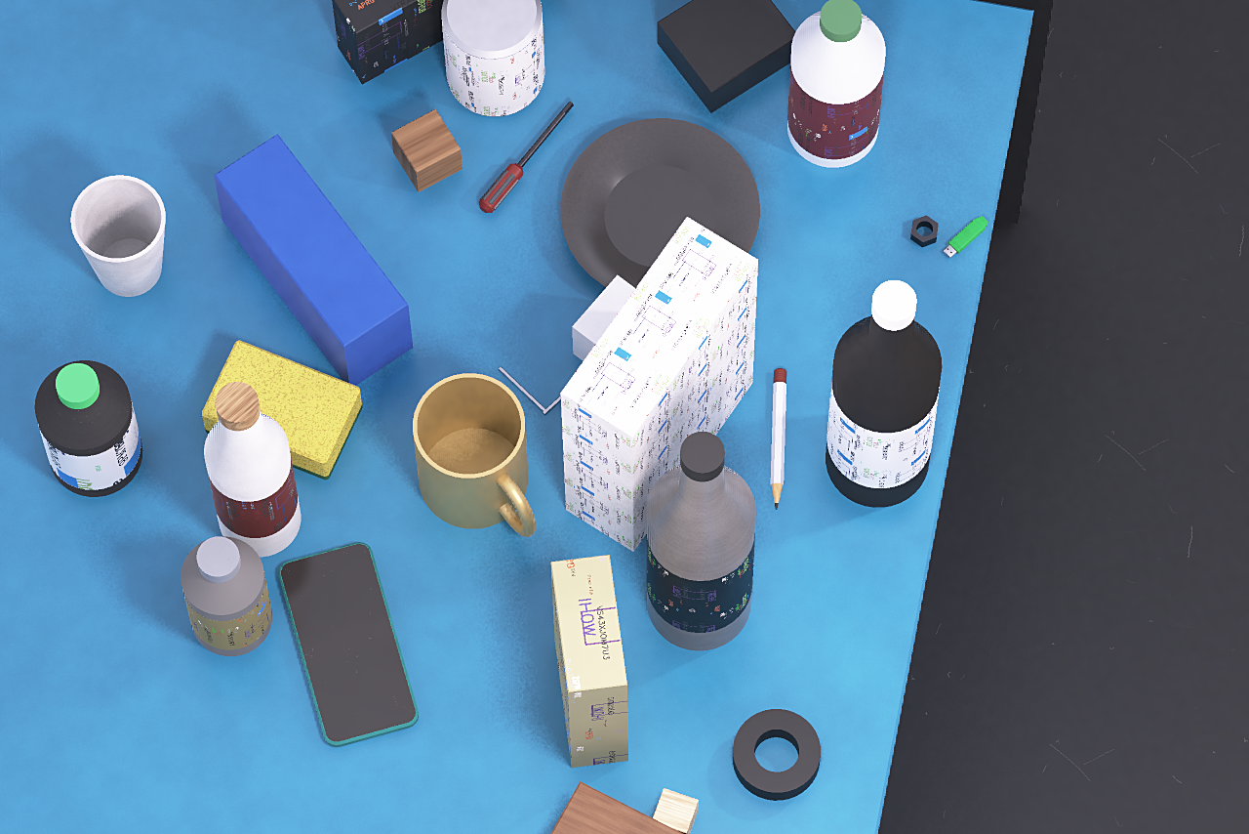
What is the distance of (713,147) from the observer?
3986mm

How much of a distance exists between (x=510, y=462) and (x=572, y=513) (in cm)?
10.7

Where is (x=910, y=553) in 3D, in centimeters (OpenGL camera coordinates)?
(20.8, -9.9, -388.4)

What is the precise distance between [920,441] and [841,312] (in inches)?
7.29

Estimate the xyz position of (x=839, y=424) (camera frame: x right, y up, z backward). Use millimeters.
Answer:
(153, -5, -3788)

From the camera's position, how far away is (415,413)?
3.813m

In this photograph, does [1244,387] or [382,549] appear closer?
[382,549]

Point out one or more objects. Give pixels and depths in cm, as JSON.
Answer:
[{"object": "sponge", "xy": [294, 404], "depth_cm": 388.9}, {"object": "pencil", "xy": [778, 433], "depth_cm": 390.8}]

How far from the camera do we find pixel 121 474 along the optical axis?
3.881 metres

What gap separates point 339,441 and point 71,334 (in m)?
0.224

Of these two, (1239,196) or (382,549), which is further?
(1239,196)

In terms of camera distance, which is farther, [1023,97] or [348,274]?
[1023,97]

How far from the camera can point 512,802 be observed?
381.6 cm

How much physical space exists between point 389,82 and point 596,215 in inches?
7.57

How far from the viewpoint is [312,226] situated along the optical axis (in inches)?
153.05

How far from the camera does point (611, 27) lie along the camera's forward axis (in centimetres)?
403.9

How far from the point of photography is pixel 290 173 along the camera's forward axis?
3.903 m

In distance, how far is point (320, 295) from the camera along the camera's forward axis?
3868 mm
